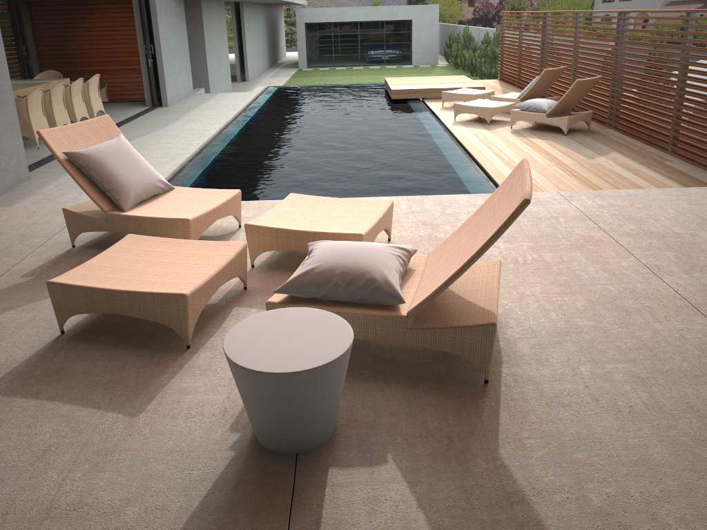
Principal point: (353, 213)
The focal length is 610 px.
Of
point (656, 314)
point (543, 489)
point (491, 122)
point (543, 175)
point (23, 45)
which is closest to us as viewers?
point (543, 489)

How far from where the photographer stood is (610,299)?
3.30 m

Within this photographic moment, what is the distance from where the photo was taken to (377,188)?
6649mm

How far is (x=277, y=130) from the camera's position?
401 inches

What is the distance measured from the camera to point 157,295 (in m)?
2.87

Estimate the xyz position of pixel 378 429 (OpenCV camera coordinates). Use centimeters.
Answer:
(10, 82, 233)

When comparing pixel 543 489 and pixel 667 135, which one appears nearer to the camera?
pixel 543 489

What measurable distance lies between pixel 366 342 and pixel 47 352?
1.54m

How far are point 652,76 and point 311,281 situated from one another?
724 centimetres

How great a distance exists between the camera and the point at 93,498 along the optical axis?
2.03 m

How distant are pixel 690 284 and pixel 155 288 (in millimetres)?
2904

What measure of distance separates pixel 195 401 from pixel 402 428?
2.84 ft

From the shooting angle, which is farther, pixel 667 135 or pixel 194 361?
pixel 667 135

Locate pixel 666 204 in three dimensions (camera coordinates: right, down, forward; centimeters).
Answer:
(248, -7, 483)

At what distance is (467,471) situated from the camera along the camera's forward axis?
2.10m

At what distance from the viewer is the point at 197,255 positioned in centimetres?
334

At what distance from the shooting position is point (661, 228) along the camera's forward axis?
433cm

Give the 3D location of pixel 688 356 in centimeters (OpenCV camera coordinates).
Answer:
(151, 64, 275)

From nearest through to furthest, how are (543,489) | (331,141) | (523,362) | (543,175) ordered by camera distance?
(543,489) → (523,362) → (543,175) → (331,141)

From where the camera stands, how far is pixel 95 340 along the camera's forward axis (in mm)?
3035

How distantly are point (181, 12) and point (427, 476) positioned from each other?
46.8 feet

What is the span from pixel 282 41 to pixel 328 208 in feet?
114
